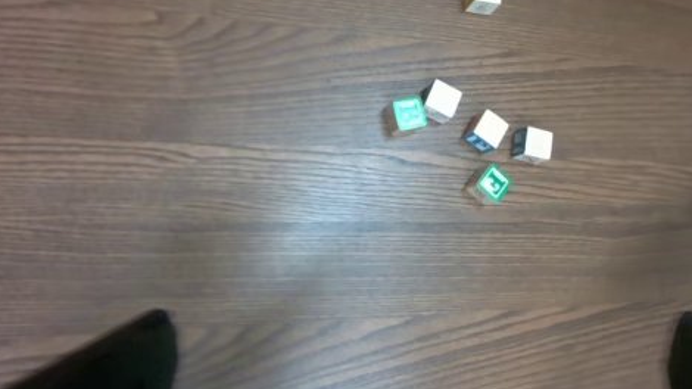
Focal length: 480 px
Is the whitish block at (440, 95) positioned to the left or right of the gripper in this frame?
right
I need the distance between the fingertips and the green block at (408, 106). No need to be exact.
0.38 m
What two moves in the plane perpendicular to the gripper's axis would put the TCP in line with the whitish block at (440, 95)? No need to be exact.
right by 0.02 m, down by 0.07 m
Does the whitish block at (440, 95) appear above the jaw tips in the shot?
yes
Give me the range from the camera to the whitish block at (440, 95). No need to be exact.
0.47 m
